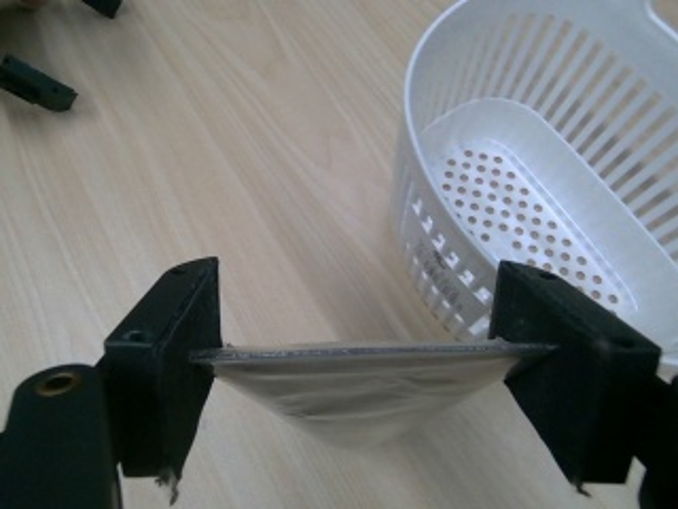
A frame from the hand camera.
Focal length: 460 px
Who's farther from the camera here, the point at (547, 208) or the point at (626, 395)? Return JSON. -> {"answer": "point at (547, 208)"}
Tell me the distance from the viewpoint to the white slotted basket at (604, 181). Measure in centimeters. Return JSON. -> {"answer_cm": 23.4}
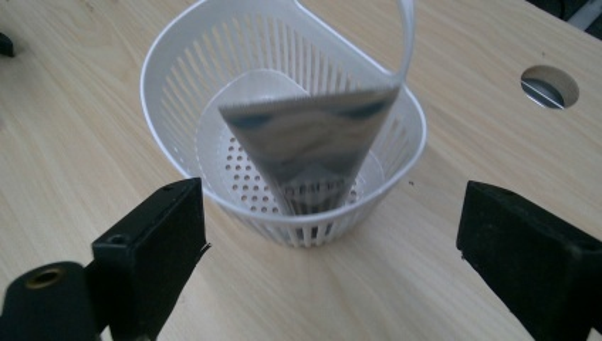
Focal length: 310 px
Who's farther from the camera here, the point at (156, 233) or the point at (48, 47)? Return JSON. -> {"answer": "point at (48, 47)"}
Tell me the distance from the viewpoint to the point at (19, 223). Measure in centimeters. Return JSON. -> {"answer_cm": 24.2}
